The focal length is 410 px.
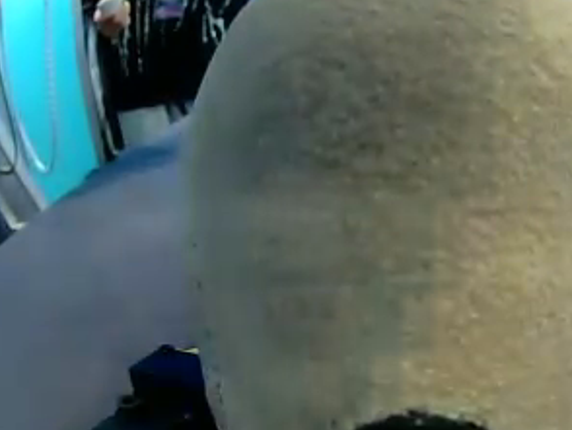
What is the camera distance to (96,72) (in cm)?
241.4

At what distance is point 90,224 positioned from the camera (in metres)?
0.313

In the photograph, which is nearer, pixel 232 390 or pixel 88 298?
pixel 232 390

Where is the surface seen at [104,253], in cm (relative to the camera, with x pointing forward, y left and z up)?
(26.5, 12.9, -2.8)

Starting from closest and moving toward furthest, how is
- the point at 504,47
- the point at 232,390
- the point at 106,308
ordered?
the point at 504,47 → the point at 232,390 → the point at 106,308

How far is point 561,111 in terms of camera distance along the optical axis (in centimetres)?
4.5

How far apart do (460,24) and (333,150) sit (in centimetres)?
2.4

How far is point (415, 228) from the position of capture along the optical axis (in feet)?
0.161

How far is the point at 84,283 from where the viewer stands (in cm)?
23.6

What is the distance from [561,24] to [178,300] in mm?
201

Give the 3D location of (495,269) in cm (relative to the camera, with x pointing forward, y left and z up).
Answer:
(4.7, -2.6, -0.7)

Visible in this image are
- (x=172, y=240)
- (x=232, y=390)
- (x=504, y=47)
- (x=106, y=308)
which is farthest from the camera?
(x=172, y=240)

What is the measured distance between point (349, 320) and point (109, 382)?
154 millimetres

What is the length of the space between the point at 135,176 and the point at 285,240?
379 millimetres

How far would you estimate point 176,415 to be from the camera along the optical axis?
0.075m

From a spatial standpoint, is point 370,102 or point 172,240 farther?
point 172,240

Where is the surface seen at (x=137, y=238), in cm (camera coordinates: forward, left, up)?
(27.7, 10.7, -1.7)

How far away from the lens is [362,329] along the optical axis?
0.167 feet

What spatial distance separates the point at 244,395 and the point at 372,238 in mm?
35

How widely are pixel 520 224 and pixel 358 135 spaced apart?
24 millimetres

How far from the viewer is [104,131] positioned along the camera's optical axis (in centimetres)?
257.5

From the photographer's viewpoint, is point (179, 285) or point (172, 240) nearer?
point (179, 285)

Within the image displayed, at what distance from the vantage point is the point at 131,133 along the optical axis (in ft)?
3.388
